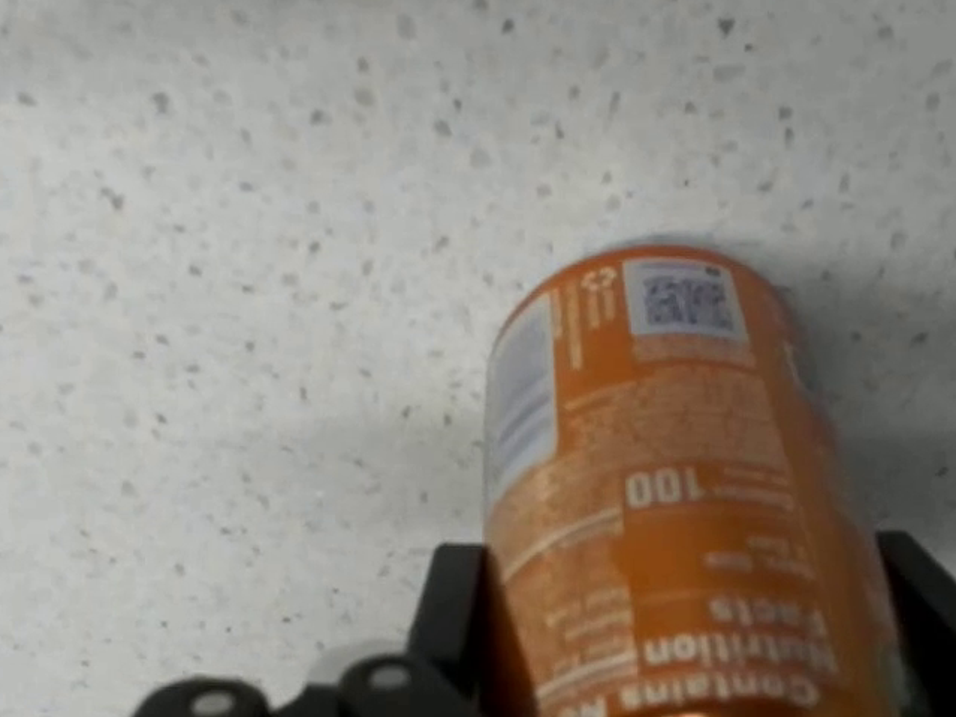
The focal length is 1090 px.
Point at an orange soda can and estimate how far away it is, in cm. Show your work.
Position in the image: (669, 446)
Edges: (489, 600), (850, 515)
Size in pixels = √((850 - 489)² + (600 - 515)²) = 371 px
Actual size ≈ 5.0 cm
Distance = focal length · actual size / size in pixels = 1090 · 5.0 / 371 = 14.7 cm
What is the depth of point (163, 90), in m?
0.173
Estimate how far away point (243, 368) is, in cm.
20.7
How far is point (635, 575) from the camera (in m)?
0.134
